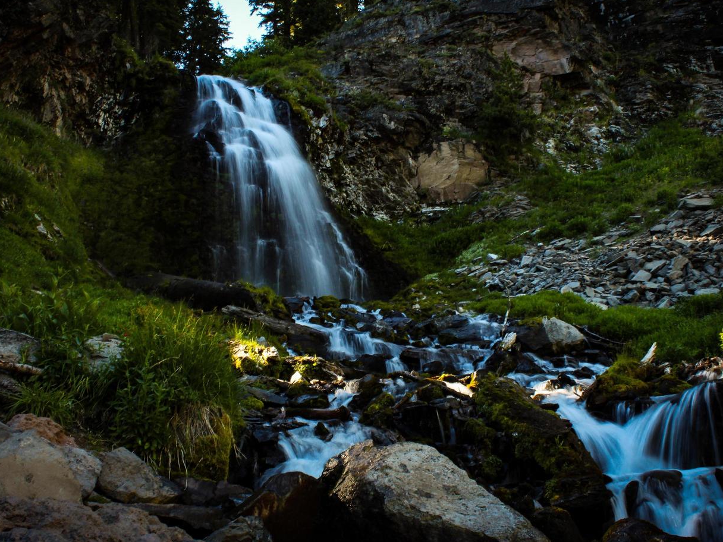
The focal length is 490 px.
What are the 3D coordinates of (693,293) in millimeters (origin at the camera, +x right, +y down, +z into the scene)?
(7497, 514, 11139)

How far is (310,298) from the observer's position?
14616 millimetres

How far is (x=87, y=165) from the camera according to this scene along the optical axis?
16097mm

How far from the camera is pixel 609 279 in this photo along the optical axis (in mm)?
13524

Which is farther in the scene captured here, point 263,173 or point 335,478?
point 263,173

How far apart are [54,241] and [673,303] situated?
47.0 ft

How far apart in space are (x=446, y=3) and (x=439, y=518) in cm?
3471

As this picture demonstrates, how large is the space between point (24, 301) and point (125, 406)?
9.70 ft

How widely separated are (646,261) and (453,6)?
25.2 m

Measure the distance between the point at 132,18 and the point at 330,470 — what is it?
90.0 feet

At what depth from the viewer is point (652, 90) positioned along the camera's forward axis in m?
28.8

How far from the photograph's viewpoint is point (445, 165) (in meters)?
24.6

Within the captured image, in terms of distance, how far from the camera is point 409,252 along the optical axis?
20.7 m

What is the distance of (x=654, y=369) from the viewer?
25.5ft

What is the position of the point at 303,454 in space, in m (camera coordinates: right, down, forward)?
(-0.67, 2.12, 5.65)

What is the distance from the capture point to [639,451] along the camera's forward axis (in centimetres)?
593

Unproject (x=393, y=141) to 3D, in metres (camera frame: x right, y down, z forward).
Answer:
(1.64, -6.63, 24.81)

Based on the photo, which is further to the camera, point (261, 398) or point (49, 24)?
point (49, 24)

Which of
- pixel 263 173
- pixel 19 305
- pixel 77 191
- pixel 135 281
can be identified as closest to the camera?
pixel 19 305

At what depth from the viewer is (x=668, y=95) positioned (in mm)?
28623

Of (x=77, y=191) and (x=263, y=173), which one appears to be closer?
(x=77, y=191)

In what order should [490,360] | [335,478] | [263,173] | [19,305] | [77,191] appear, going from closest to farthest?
[335,478] < [19,305] < [490,360] < [77,191] < [263,173]

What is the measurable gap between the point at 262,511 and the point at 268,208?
48.9 ft
